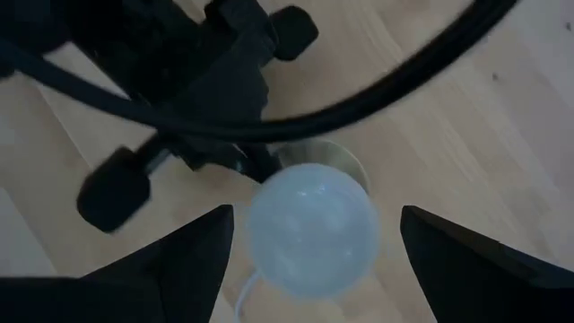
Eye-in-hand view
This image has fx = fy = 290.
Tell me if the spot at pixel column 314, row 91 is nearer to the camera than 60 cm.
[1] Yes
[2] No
[1]
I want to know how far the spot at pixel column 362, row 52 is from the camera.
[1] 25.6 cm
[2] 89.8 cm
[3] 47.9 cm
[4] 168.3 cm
[1]
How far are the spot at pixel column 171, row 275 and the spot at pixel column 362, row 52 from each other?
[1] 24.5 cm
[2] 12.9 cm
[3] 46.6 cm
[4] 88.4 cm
[1]
